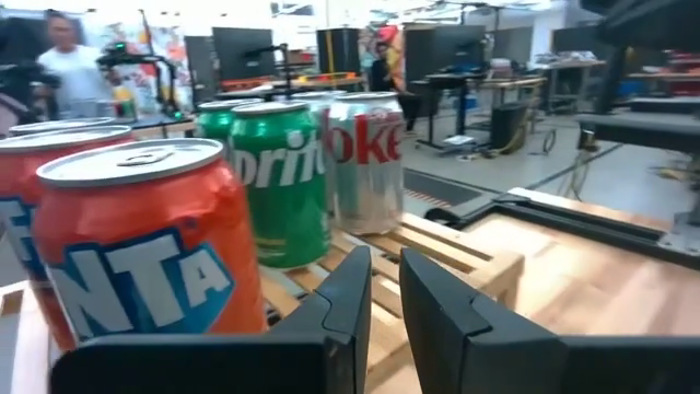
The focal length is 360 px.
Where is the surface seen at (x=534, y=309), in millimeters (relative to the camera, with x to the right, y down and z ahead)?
(241, 145, 469)

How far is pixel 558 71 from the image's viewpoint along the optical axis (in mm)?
4916

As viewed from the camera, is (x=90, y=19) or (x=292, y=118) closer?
(x=292, y=118)

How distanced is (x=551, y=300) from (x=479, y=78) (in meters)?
4.15

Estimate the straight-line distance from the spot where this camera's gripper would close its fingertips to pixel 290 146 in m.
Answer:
0.15

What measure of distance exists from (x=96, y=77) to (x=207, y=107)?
3.45 m

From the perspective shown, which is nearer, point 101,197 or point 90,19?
point 101,197

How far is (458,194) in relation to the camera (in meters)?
3.15

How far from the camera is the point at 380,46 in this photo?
206.42 inches

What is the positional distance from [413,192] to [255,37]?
6.433 ft

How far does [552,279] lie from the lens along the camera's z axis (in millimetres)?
529

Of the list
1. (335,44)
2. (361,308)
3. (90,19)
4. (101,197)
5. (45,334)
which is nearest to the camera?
(361,308)

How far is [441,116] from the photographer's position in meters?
4.97

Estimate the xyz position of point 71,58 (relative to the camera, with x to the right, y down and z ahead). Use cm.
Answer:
(-232.8, -117.0, 289.7)

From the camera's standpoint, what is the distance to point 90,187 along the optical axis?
0.326 feet

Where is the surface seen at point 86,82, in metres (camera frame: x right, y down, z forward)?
(-2.173, -0.959, 2.859)

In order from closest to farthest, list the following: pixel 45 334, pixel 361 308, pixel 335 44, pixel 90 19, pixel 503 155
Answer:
1. pixel 361 308
2. pixel 45 334
3. pixel 90 19
4. pixel 503 155
5. pixel 335 44

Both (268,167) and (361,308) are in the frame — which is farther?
(268,167)

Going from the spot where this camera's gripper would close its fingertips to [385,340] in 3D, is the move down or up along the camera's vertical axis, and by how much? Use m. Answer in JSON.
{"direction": "down", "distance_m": 0.061}

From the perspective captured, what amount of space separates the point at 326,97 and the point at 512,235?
1.590 feet

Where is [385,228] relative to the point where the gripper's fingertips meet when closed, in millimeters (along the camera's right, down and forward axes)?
(19, 6, 210)

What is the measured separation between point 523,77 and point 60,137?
17.764 ft

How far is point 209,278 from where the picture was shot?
0.374ft

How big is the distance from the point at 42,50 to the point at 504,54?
17.349 ft

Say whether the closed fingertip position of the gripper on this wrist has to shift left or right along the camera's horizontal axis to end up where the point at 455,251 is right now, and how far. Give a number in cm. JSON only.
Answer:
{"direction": "right", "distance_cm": 7.4}

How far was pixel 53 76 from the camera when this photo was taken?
2.88 meters

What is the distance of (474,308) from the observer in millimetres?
67
